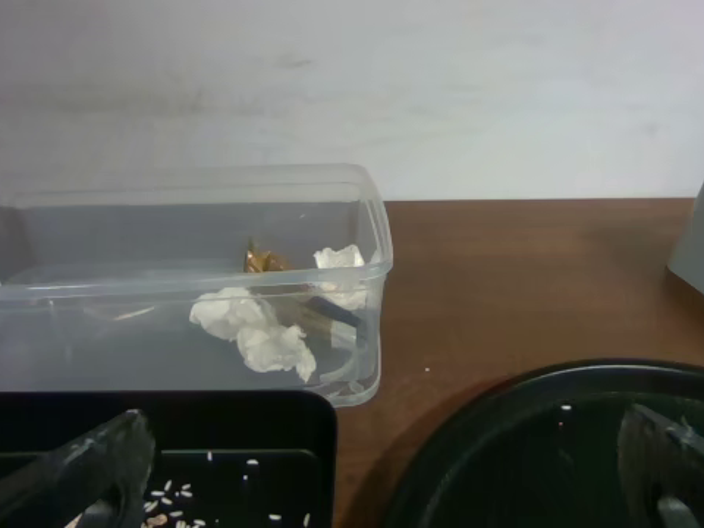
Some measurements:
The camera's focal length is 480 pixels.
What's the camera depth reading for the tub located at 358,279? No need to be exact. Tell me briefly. 273 mm, roughly.
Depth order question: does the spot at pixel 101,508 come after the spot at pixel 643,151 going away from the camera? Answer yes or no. no
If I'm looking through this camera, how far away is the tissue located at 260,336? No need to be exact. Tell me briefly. Estimated at 298 mm.
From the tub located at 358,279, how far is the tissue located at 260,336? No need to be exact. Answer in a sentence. It's about 74 mm.
